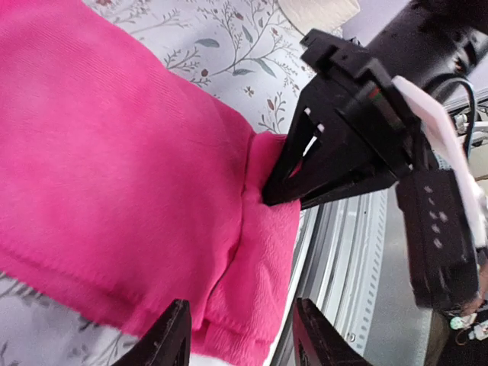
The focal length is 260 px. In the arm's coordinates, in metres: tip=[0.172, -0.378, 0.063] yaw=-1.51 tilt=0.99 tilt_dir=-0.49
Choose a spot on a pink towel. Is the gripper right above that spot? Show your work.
Pink towel: at (133, 175)
Where the gripper would land: (197, 300)
Error right in the image ≈ -0.040 m
Error up in the image ≈ 0.059 m
Image right, in the arm's axes = (cos(yaw), sin(yaw)) = (cos(-1.51), sin(-1.51)) = (0.061, -0.998)
Image up, in the arm's axes = (-sin(yaw), cos(yaw)) = (0.998, 0.061)
Move = error right × image right + error up × image up = -0.040 × (0.061, -0.998) + 0.059 × (0.998, 0.061) = (0.056, 0.044) m
New position = tip + move = (0.172, -0.378) + (0.056, 0.044) = (0.228, -0.334) m
Length of the move = √(0.056² + 0.044²) = 0.071 m
Lined up (within 0.02 m)? 0.071 ≥ 0.02, so no
